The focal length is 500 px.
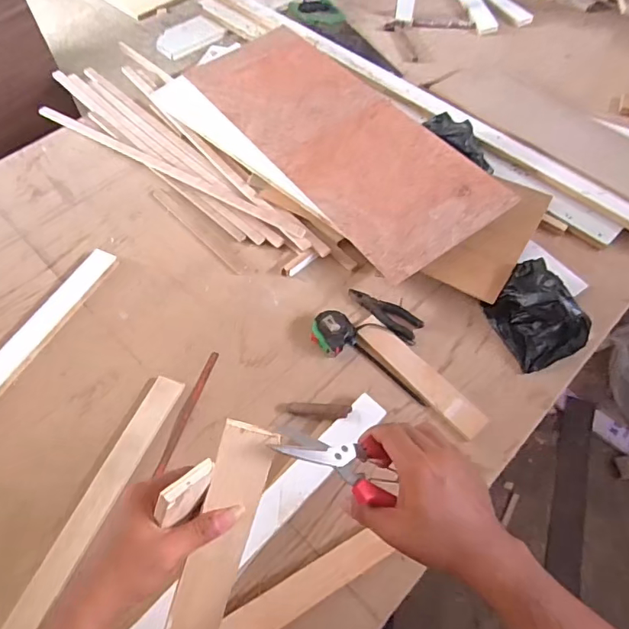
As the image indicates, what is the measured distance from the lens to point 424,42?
1.397 meters

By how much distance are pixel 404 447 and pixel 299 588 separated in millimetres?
369

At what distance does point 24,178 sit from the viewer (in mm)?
1129

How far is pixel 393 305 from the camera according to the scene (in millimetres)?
915

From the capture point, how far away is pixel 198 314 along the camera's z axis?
92.0 centimetres

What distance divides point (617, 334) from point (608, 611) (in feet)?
2.808

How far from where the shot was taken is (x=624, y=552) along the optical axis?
1.392 m

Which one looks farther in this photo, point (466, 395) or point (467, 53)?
point (467, 53)

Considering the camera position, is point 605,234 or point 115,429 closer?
point 115,429

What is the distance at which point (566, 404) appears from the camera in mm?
1629

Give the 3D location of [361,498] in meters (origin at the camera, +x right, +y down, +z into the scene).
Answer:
(0.040, 0.158, 0.424)

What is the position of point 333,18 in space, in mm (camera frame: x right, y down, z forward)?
(56, -854, 1432)

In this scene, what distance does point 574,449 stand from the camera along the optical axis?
5.055 feet

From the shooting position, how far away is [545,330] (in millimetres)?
852

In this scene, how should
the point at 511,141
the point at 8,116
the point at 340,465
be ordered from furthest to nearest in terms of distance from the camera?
1. the point at 8,116
2. the point at 511,141
3. the point at 340,465

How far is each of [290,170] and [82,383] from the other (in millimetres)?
588

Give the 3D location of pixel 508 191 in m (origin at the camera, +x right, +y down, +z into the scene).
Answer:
(0.379, -0.241, 0.972)

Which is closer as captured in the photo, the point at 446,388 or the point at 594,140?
the point at 446,388

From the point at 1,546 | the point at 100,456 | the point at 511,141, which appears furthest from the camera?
the point at 511,141

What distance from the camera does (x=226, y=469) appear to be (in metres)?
0.430

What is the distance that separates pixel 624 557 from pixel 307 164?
137.2cm

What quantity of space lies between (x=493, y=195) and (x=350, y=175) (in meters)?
0.287

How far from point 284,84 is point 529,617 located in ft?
3.815
